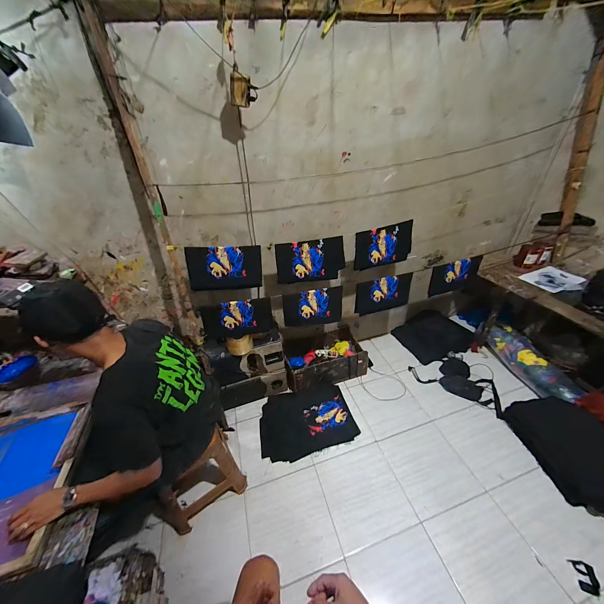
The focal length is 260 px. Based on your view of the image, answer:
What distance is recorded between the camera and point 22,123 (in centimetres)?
91.8

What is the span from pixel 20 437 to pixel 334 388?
1.742m

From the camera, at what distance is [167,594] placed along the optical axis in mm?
1191

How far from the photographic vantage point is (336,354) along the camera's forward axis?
2207 millimetres

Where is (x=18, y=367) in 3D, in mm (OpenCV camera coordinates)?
(-1552, 356, 1402)

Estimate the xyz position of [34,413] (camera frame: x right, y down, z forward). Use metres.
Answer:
(-1.249, 0.520, 1.196)

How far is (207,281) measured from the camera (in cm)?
139.8

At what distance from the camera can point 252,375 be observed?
180.9 centimetres

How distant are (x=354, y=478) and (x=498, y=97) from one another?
2.548 meters

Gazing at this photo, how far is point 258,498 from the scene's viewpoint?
4.678ft

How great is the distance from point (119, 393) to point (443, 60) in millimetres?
2119

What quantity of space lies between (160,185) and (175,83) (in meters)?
0.400

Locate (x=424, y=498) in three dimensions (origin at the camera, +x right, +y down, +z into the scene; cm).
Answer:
(67.7, 108.9, 141.6)

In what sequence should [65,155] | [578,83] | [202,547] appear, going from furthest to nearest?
[578,83]
[202,547]
[65,155]

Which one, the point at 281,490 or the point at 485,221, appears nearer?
the point at 281,490

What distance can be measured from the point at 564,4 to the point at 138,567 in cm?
345.0

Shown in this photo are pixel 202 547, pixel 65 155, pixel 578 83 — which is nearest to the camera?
pixel 65 155

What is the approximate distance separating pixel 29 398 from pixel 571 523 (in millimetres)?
2755

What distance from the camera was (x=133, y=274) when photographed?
1.503 metres

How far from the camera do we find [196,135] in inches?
46.35

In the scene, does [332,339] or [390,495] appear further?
[332,339]

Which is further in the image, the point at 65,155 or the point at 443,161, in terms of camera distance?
the point at 443,161

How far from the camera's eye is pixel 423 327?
2.399 m
